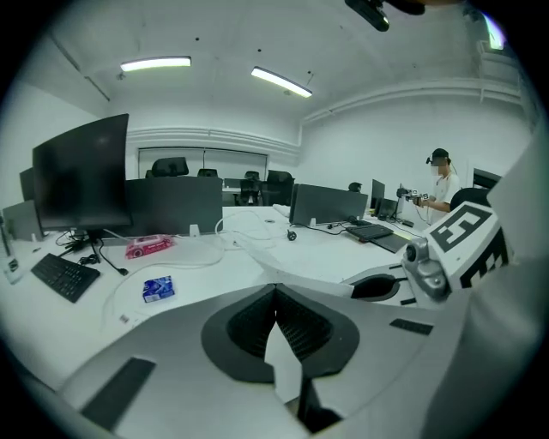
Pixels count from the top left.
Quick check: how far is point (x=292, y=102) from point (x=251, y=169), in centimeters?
Roughly 223.1 centimeters.
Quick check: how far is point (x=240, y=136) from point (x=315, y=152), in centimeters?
Roughly 205.2 centimeters.
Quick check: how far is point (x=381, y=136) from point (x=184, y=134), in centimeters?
Roughly 401.1 centimeters.
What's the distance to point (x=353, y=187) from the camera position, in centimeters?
Roughly 203.6 centimeters from the viewpoint.
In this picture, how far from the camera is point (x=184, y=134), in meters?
The depth is 2.185 meters.
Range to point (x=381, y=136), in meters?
Its depth is about 1.765 meters.
